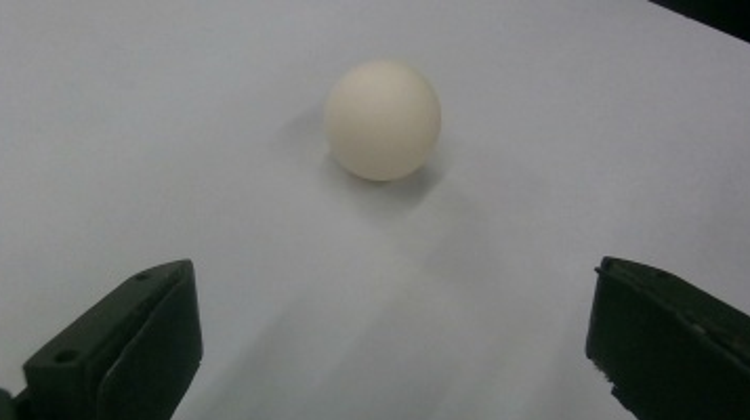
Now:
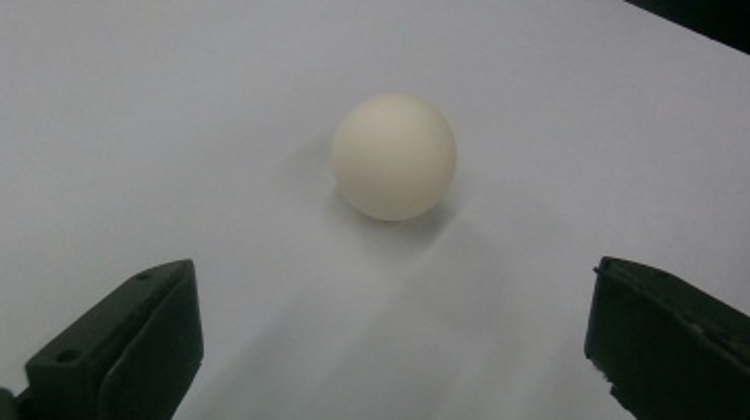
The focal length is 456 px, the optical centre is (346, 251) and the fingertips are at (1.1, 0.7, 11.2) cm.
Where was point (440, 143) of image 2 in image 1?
[426, 107]
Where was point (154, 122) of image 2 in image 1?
[154, 98]
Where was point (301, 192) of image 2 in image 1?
[296, 159]
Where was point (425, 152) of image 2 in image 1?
[412, 116]
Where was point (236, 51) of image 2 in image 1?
[233, 30]
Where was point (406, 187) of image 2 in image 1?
[395, 147]
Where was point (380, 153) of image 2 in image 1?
[370, 114]
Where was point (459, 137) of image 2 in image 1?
[442, 100]
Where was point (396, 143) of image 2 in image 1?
[384, 105]
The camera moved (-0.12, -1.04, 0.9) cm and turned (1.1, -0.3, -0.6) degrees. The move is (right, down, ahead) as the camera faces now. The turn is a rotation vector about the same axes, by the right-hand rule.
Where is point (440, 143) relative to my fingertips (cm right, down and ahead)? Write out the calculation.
Match in image 1: (426, 107)
Lens distortion: small
Without the rotation = (426, 107) rotated by (-1.1, 0.3, 0.6) degrees = (429, 117)
Disparity in y = 117 − 143 = -26 px
Pixels from centre = 117 − 251 = -134 px
Depth = (focal length × move down − pixels from centre × move ahead) ÷ disparity = (456 × (-1.04) − (-134) × 0.9) ÷ (-26) = (-474.24 − (-120.6)) ÷ (-26) = -353.64 ÷ (-26) = 13.6 cm
Right of the camera = (x − centre x) × depth ÷ focal length = (440 − 346) × 13.6 ÷ 456 = 2.8 cm
Down from the camera = (y − centre y) × depth ÷ focal length = (143 − 251) × 13.6 ÷ 456 = -3.2 cm
Offset = (right, down, depth) − fingertips = (2.8, -3.2, 13.6) − (1.1, 0.7, 11.2) = (1.7, -3.9, 2.4) cm
Between the fingers? no
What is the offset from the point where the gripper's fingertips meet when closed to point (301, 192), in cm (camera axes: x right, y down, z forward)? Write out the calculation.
Match in image 1: (296, 159)
Lens distortion: small
Without the rotation = (296, 159) rotated by (-1.1, 0.3, 0.6) degrees = (300, 168)
Disparity in y = 168 − 192 = -24 px
Pixels from centre = 168 − 251 = -83 px
Depth = (focal length × move down − pixels from centre × move ahead) ÷ disparity = (456 × (-1.04) − (-83) × 0.9) ÷ (-24) = (-474.24 − (-74.7)) ÷ (-24) = -399.54 ÷ (-24) = 16.6 cm
Right of the camera = (x − centre x) × depth ÷ focal length = (301 − 346) × 16.6 ÷ 456 = -1.6 cm
Down from the camera = (y − centre y) × depth ÷ focal length = (192 − 251) × 16.6 ÷ 456 = -2.1 cm
Offset = (right, down, depth) − fingertips = (-1.6, -2.1, 16.6) − (1.1, 0.7, 11.2) = (-2.7, -2.8, 5.4) cm
Between the fingers? no
